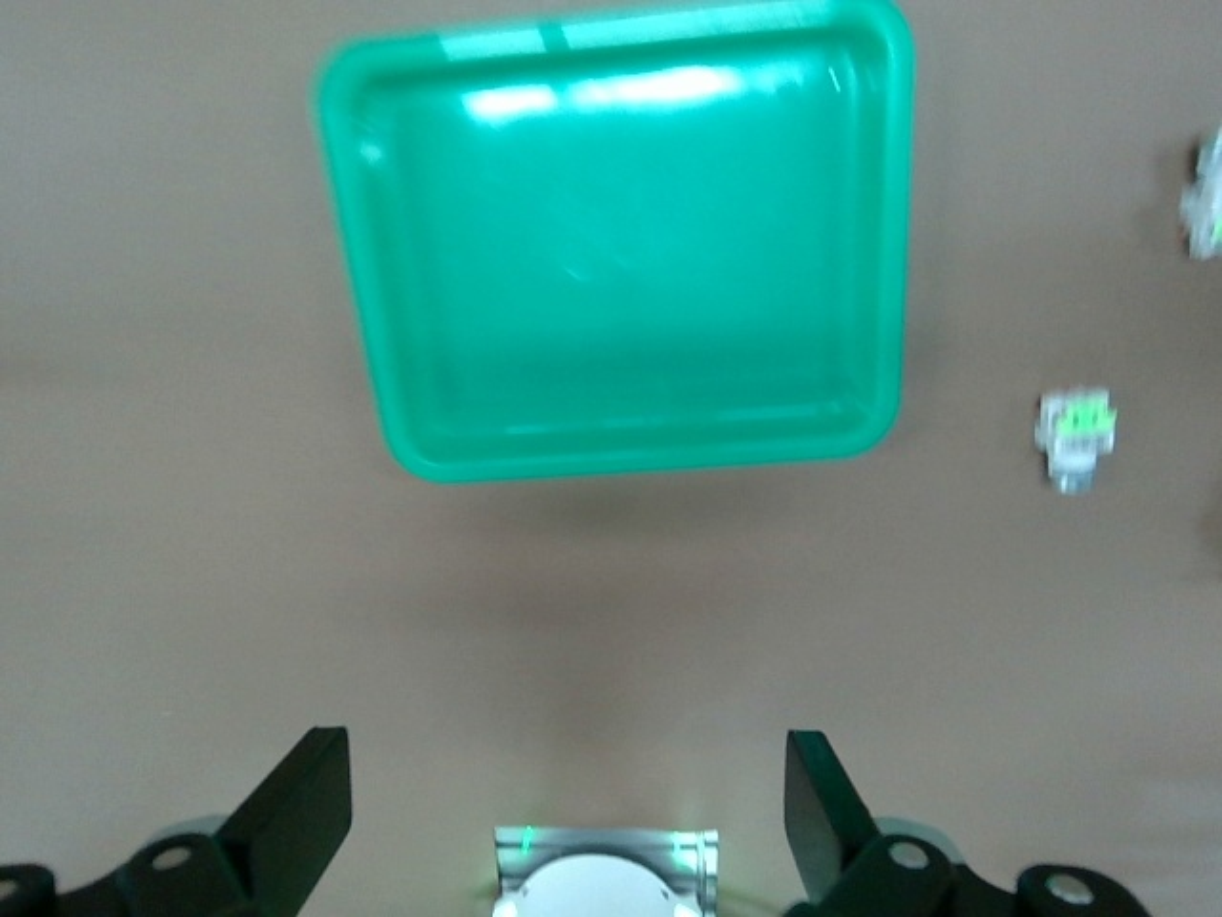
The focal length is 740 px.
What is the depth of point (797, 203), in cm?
45.1
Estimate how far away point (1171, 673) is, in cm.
56.7
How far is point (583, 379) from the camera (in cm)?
49.7
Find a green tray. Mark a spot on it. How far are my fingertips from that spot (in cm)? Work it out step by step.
Where the fingertips would meet: pixel (570, 746), depth ≈ 16.4 cm
Green tray: pixel (625, 224), depth ≈ 46.0 cm
Ahead = object depth - fingertip depth = 46.0 - 16.4 = 29.6 cm
Right of the fingertips ≈ 1.6 cm
Down from the fingertips ≈ -21.3 cm
Distance = √(ahead² + right² + down²) = √(29.6² + 1.6² + (-21.3)²) = 36.5 cm
